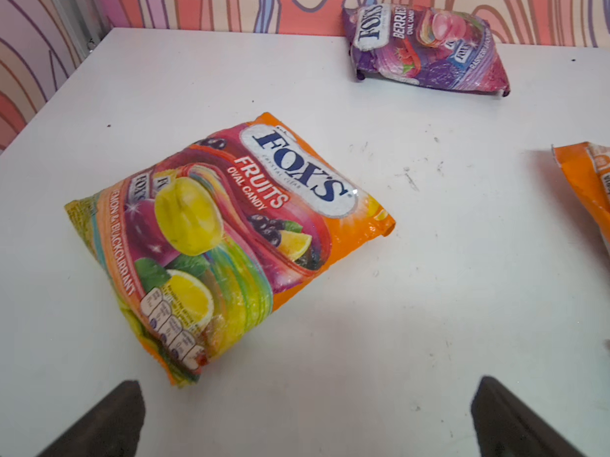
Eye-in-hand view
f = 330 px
What's the distance to the spot at pixel (289, 384) from the camera position? I need it in cm. A rough figure will do.
The depth is 16 centimeters.
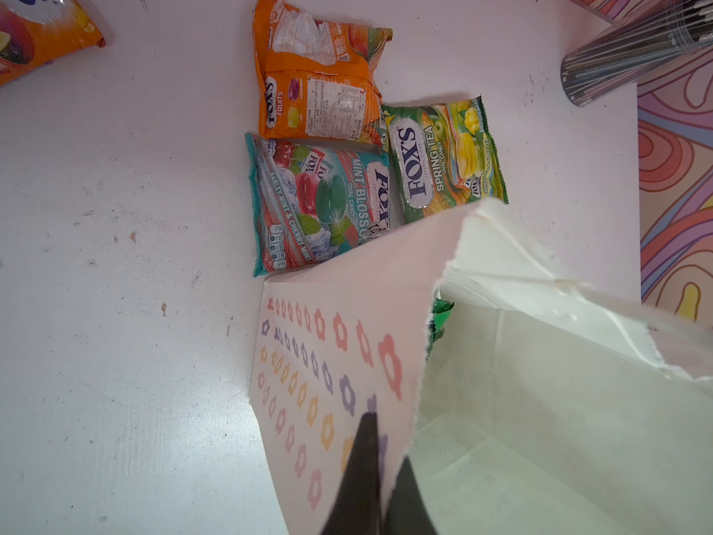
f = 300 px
What's the distance to the spot at pixel (99, 99) from the camera position? I need it in cm. A rough figure will do.
The depth is 26 centimeters.
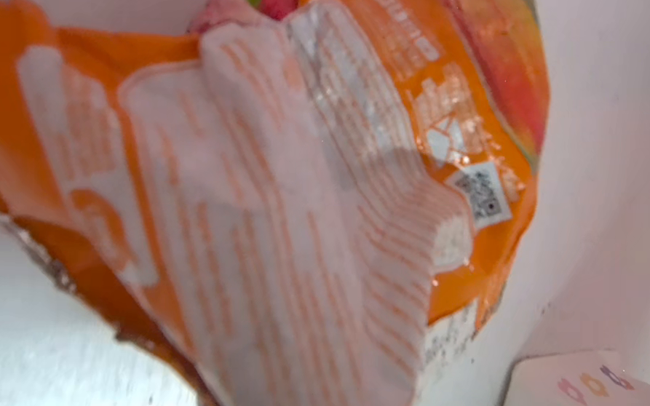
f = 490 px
What's the distance to the spot at pixel (621, 120) from the camera position? I need it in cm. A rough figure will do.
The depth is 26 centimeters.
